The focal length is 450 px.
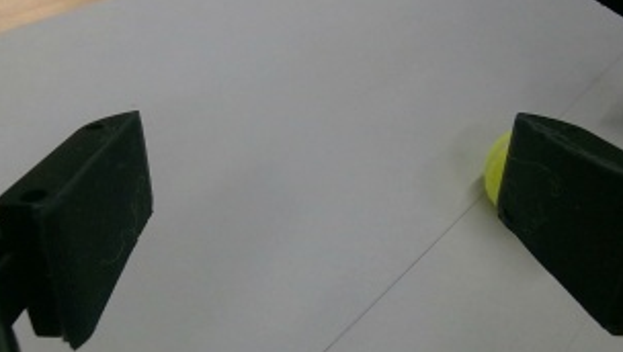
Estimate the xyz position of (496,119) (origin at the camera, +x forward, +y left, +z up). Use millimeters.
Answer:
(353, -145, 44)

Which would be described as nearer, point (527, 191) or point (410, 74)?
point (527, 191)

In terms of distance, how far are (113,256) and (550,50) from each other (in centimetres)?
45.4

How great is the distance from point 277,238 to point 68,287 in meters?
0.186

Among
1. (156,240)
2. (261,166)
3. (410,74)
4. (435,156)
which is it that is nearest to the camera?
(156,240)

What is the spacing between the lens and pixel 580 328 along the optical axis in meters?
0.265

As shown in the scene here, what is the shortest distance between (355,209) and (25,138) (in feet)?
0.662

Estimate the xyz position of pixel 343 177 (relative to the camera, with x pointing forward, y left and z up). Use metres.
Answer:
(0.289, -0.020, -0.001)

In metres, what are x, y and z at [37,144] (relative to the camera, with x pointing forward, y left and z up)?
(0.255, 0.161, 0.019)

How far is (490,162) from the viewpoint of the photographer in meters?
0.286

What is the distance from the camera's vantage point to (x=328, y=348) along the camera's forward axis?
0.738ft

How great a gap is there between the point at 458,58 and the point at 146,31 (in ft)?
0.845

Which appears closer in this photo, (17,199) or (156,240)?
(17,199)

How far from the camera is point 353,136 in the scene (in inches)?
12.22

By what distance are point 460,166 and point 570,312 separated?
11.2cm

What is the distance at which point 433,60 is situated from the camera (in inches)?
14.90

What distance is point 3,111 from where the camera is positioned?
0.864ft

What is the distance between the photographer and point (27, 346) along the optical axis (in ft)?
0.637

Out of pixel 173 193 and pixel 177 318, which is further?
pixel 173 193

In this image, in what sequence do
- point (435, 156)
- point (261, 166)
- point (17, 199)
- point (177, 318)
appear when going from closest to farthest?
point (17, 199)
point (177, 318)
point (261, 166)
point (435, 156)

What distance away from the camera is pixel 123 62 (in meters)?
0.306

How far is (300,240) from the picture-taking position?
25.6 centimetres

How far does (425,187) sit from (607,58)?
284mm
